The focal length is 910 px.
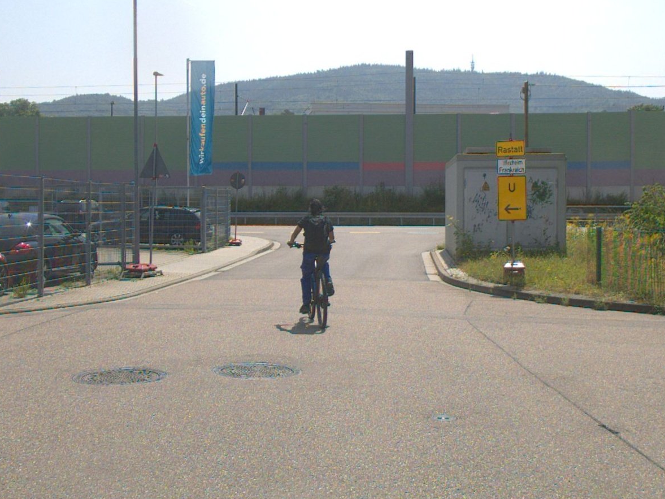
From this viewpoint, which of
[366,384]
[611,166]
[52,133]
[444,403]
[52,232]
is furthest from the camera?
[52,133]

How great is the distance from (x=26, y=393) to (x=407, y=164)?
53761 millimetres

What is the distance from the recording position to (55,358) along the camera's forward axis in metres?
9.20

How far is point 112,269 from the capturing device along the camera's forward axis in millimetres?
22803

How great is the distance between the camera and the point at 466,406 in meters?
7.25

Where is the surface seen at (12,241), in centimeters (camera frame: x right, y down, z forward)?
(-534, -13, 1516)

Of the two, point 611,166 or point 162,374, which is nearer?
point 162,374

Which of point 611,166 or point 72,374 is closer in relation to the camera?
point 72,374

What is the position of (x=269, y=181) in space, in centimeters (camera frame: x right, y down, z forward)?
(-422, -440, 6138)

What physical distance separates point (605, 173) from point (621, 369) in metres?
52.5

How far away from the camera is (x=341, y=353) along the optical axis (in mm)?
9738

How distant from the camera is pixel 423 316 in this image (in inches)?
527

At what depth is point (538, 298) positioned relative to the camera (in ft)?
54.5

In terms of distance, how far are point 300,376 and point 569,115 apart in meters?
53.9

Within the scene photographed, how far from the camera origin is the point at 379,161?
199 ft

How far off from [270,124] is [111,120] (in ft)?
36.6

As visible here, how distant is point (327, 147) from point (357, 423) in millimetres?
54791

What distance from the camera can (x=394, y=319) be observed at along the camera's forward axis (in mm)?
12990

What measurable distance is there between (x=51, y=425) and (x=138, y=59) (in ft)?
54.5

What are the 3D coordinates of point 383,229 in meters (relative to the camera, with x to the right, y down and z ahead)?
(2.68, -1.01, 47.51)

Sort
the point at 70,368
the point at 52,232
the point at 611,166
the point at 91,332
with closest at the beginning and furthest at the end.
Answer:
the point at 70,368
the point at 91,332
the point at 52,232
the point at 611,166

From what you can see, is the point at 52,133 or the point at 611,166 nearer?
the point at 611,166

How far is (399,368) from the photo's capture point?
897cm
